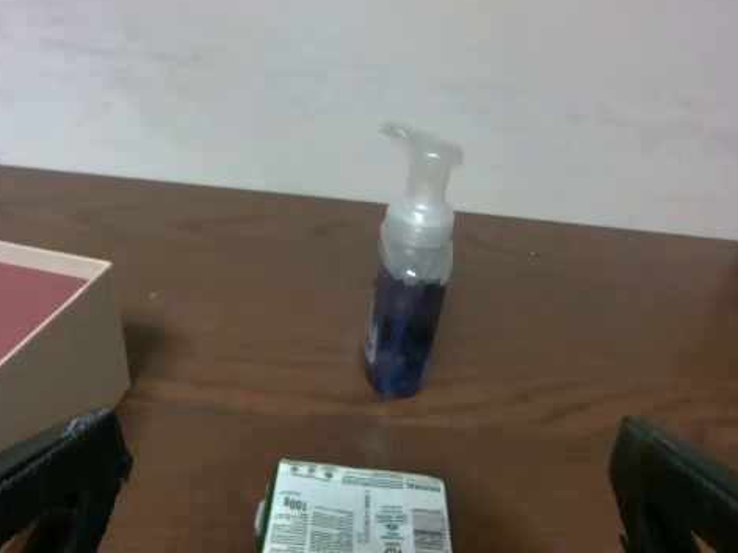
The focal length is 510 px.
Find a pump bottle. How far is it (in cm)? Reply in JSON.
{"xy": [408, 309], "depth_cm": 30.9}
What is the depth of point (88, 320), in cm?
26.5
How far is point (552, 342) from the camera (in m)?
0.426
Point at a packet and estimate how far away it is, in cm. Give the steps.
Location: (358, 511)
Endpoints: (267, 506), (447, 506)
Span in the image = 447 - 267 = 180 px
Actual span ≈ 8.7 cm
Distance = focal length × actual span / span in the image = 510 × 8.7 / 180 = 24.6 cm
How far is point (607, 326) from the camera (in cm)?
45.8
